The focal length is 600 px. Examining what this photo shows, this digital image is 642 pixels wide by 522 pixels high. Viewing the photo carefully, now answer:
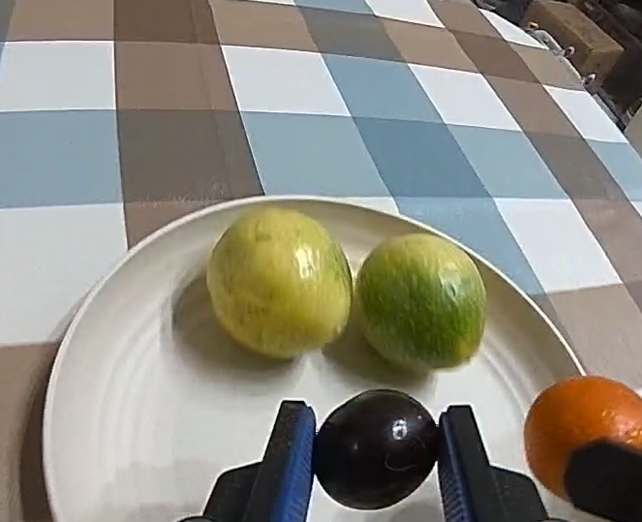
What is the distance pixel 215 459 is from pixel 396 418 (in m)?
0.109

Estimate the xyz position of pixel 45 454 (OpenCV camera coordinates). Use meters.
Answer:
(-0.087, 0.059, 0.164)

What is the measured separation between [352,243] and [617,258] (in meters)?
0.211

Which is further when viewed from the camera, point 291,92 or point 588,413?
point 291,92

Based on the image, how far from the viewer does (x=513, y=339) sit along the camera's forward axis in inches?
10.77

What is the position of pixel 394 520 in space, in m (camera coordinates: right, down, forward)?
(0.027, 0.101, 0.215)

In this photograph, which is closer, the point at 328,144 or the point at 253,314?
the point at 253,314

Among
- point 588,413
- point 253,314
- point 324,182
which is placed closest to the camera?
point 588,413

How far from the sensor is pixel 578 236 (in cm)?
37.5

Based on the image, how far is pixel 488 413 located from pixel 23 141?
270 mm

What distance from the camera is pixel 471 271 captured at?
0.241m

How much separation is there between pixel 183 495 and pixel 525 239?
254 mm

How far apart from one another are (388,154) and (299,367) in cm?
17.1

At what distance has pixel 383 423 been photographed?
0.126 metres

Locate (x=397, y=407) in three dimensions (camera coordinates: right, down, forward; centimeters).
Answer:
(1.7, 3.3, 13.0)

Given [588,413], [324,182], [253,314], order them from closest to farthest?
[588,413]
[253,314]
[324,182]

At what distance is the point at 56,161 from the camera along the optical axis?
0.283 meters

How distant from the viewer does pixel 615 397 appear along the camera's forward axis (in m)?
0.164

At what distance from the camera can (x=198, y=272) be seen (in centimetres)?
25.2

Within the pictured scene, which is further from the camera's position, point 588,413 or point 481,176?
point 481,176

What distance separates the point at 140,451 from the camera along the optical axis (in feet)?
0.667

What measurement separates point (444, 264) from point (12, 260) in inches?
7.40

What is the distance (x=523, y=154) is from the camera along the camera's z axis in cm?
41.8
